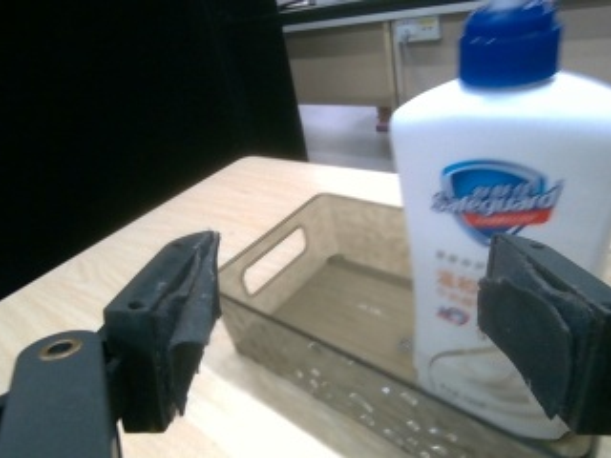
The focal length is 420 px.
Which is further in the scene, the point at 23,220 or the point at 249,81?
the point at 249,81

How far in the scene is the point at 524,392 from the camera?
21.9 centimetres

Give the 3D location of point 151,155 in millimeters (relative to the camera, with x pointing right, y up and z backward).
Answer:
(-522, 250, -1418)

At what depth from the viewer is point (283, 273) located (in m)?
0.40

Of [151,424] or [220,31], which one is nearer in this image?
[151,424]

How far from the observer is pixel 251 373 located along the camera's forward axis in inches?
13.34

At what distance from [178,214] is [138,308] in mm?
575

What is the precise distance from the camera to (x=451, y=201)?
185 millimetres

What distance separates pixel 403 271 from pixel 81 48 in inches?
47.30

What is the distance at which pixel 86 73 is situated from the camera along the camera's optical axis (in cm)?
120.1

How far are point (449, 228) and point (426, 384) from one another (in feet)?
0.42

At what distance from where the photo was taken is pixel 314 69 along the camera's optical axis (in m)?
1.90

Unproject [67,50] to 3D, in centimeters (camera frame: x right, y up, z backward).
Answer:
(-65.7, 49.4, -115.1)

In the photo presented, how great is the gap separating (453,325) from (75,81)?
1294mm

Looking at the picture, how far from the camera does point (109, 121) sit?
1.28 m

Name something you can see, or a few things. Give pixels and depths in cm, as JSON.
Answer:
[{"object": "tray", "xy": [310, 367], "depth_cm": 27.6}, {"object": "bottle", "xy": [520, 208], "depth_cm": 16.9}]

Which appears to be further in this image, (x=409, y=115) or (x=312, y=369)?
(x=312, y=369)

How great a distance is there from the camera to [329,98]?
6.359 feet
